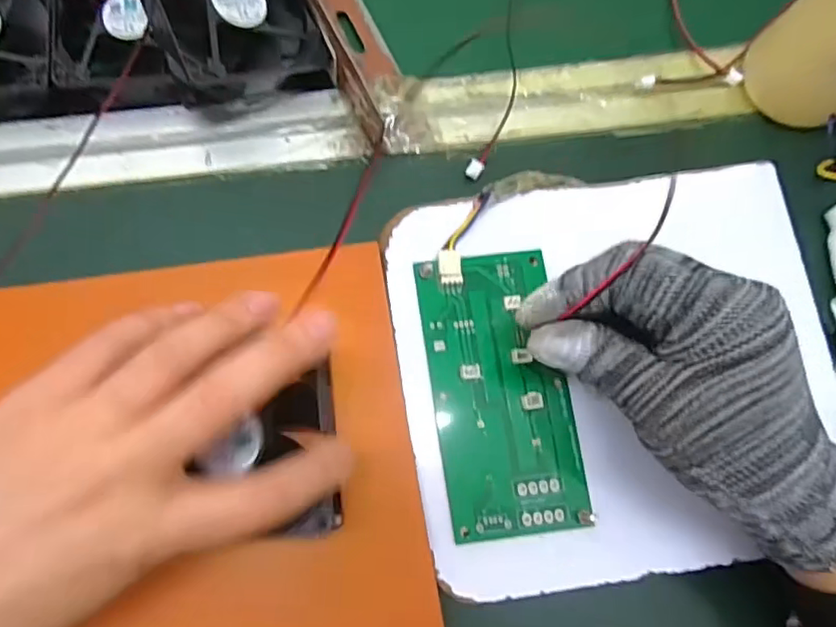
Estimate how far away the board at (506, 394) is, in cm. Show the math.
Edge pixels: (480, 256), (524, 536)
Real size: about 13.4 cm
Size in pixels = sqrt((524 - 480)^2 + (536 - 256)^2) = 283 px
Focal length: about 570 px
Distance from the camera = focal length * real size / size in pixels = 570 * 13.4 / 283 = 27.0 cm
